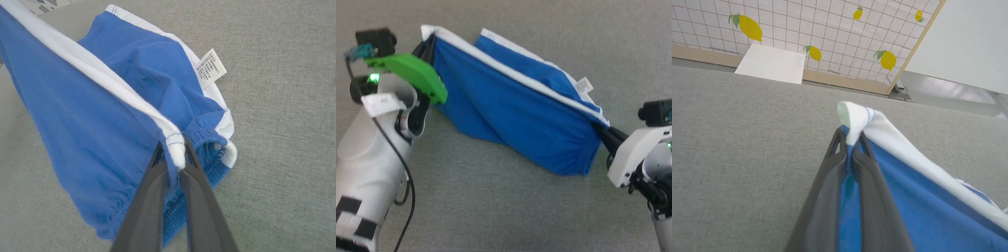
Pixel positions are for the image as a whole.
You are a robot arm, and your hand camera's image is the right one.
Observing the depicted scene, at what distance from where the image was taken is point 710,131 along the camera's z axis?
0.192m

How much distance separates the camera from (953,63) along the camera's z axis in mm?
1003

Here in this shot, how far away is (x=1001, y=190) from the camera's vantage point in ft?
0.817

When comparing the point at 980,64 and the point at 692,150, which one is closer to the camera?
the point at 692,150

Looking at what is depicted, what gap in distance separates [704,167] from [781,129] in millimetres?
86

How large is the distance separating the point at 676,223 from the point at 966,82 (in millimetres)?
1474

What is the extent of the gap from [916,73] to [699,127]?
123.0 cm

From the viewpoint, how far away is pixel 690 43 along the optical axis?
651 mm

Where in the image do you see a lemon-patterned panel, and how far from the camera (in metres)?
(829, 20), 0.620 metres

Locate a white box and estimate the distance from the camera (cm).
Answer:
(772, 63), 63.4 cm

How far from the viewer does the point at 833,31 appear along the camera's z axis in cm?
65.2

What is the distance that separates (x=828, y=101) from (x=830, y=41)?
506 millimetres

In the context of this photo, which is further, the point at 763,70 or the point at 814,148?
the point at 763,70

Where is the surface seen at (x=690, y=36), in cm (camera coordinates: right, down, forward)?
(-58.0, -34.7, 63.0)

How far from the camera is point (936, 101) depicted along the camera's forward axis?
1.037 meters

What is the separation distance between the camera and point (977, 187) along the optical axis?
23.9 centimetres

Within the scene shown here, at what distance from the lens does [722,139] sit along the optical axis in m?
0.189

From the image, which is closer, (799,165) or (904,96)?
(799,165)

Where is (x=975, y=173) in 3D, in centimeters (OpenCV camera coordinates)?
(20.9, 7.3, 25.6)
